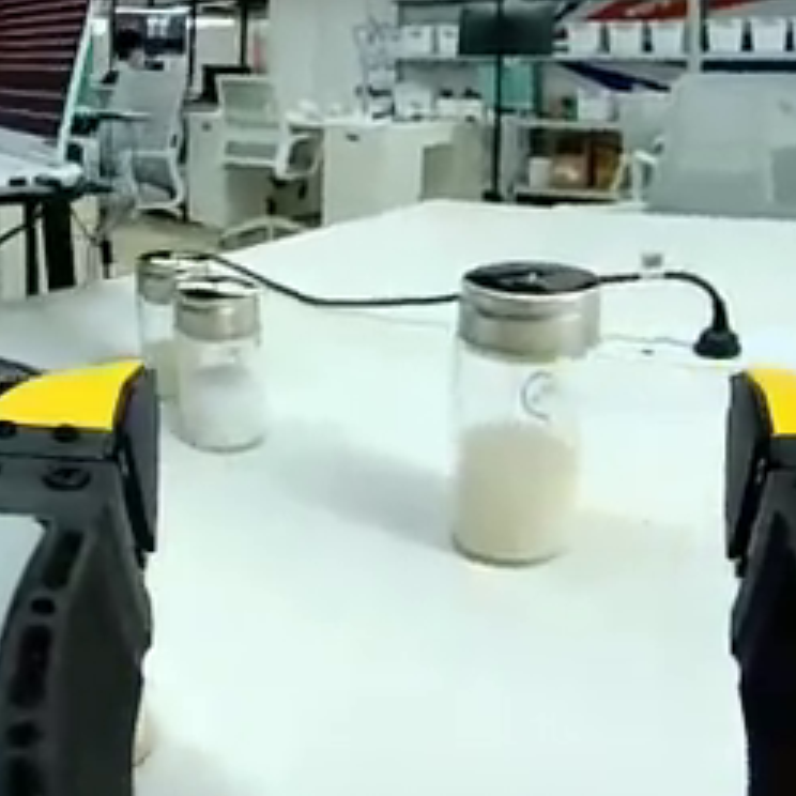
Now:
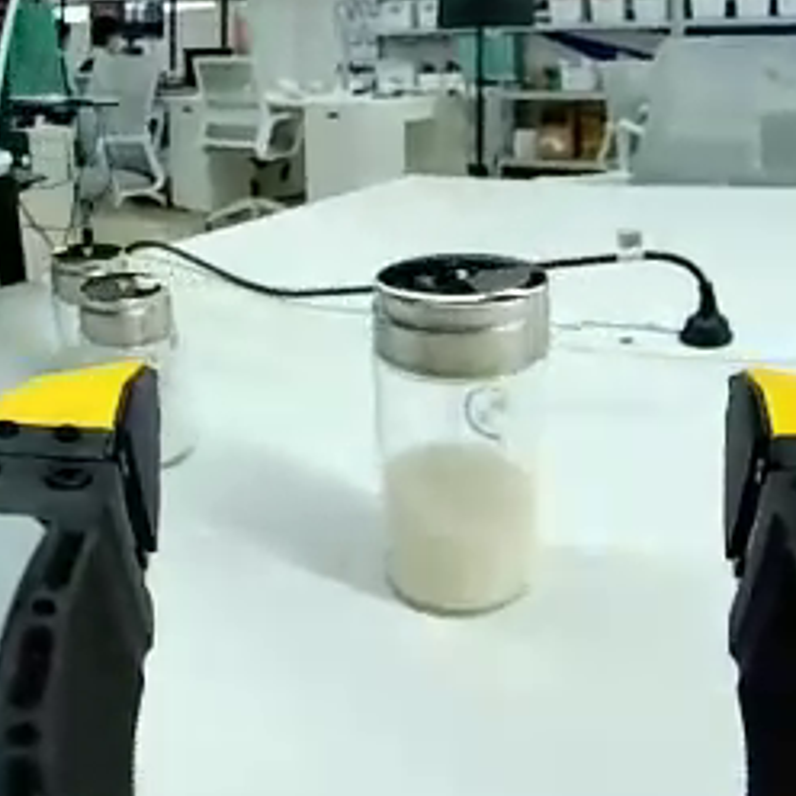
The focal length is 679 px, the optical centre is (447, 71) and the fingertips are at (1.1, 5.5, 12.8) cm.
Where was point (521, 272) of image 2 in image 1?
[577, 277]
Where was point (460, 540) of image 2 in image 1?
[516, 498]
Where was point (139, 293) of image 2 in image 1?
[223, 294]
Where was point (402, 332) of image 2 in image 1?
[485, 319]
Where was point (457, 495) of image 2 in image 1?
[509, 465]
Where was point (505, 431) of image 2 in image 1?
[553, 412]
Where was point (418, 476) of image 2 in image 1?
[478, 448]
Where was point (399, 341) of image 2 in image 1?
[482, 327]
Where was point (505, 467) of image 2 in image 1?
[551, 442]
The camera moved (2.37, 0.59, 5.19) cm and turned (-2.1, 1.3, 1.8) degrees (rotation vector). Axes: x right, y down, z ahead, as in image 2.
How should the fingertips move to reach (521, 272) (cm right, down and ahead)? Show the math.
Same point in image 1: (577, 277)
Lens distortion: too large to triangulate
Depth ≈ 20.2 cm
Right of the camera ≈ 2.3 cm
Down from the camera ≈ 6.2 cm
Offset = (right, down, depth) − fingertips = (2.3, 6.2, 20.2) − (1.1, 5.5, 12.8) = (1.2, 0.7, 7.4) cm
Would the fingertips close on that exact spot? no
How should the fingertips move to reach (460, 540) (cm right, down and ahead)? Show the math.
Same point in image 1: (516, 498)
Lens distortion: too large to triangulate
Depth ≈ 17.7 cm
Right of the camera ≈ 0.4 cm
Down from the camera ≈ 14.8 cm
Offset = (right, down, depth) − fingertips = (0.4, 14.8, 17.7) − (1.1, 5.5, 12.8) = (-0.7, 9.3, 4.9) cm
Would the fingertips close on that exact spot? no
